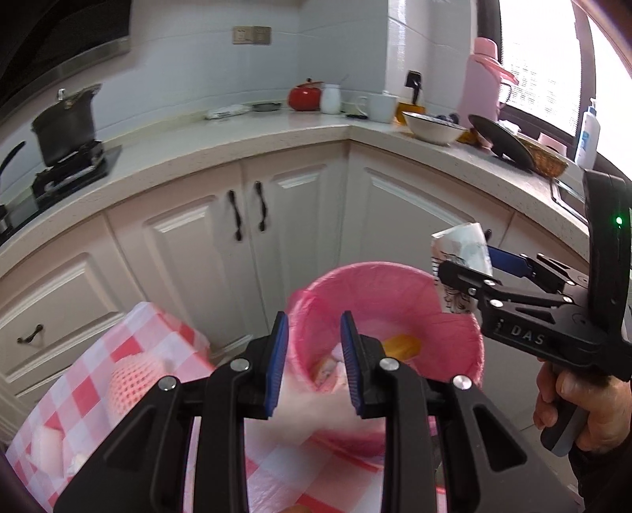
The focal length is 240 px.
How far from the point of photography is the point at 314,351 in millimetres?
371

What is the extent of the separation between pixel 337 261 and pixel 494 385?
2.177 ft

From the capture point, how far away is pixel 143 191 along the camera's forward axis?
0.351 metres

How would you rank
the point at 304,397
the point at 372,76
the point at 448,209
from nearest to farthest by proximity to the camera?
the point at 304,397 → the point at 448,209 → the point at 372,76

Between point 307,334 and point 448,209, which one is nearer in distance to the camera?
point 307,334

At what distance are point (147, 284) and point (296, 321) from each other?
0.402m

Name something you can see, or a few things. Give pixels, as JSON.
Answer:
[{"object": "checked tablecloth", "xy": [130, 351]}]

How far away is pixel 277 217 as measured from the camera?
0.603 m

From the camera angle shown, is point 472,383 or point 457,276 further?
point 457,276

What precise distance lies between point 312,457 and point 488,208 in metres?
0.494

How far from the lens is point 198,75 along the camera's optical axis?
66.9cm

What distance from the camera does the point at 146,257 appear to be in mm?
422

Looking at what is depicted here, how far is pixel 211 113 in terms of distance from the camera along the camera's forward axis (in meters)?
0.727

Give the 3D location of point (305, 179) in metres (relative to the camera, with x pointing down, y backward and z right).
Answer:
(-0.202, -0.596, -0.022)

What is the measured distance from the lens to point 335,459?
0.197 meters

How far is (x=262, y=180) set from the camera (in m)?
0.517

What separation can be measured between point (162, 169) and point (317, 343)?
0.390 m

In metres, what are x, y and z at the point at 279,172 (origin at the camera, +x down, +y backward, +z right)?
(-0.201, -0.533, -0.081)
